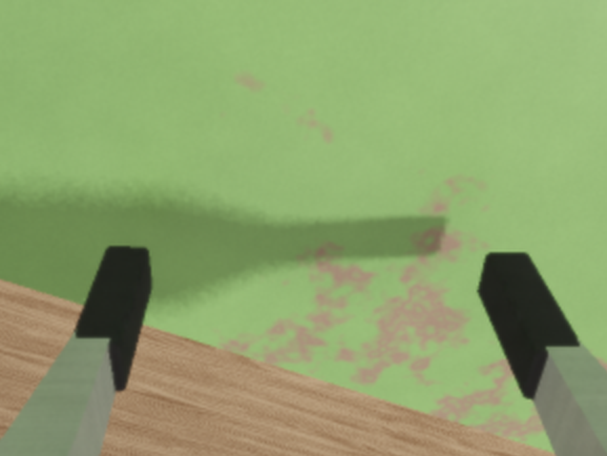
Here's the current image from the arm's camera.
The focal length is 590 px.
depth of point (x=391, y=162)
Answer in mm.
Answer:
Around 125 mm.
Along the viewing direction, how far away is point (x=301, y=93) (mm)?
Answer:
113 mm.
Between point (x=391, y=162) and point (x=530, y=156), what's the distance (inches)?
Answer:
Approximately 1.1 in.
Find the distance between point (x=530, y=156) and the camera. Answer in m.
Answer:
Depth: 0.125 m.
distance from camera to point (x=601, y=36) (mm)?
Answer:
Roughly 109 mm from the viewpoint.
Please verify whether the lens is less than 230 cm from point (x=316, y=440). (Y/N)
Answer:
Y.
